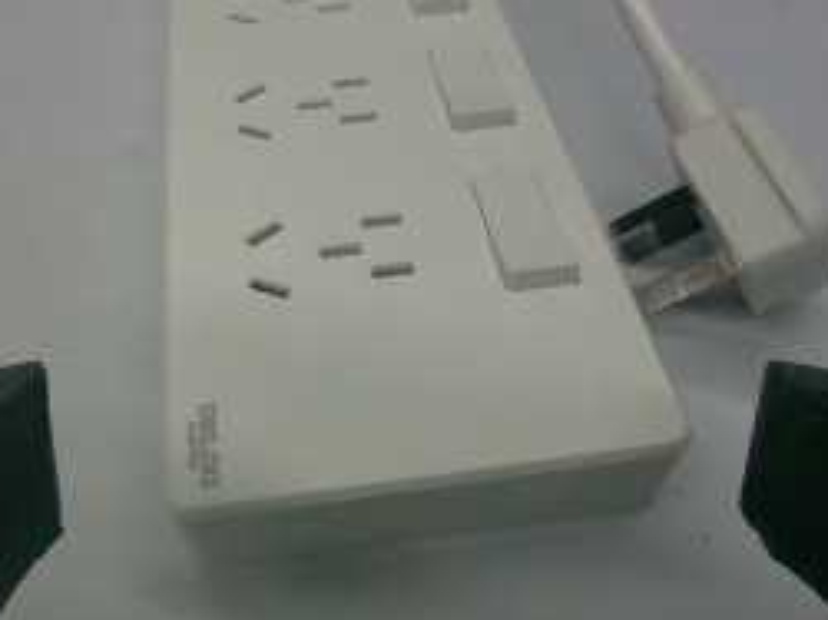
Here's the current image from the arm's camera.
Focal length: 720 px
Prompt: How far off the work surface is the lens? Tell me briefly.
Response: It's 13.1 centimetres up.

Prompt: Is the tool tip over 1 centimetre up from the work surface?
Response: yes

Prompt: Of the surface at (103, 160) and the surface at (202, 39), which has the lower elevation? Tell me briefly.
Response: The surface at (103, 160) is lower.

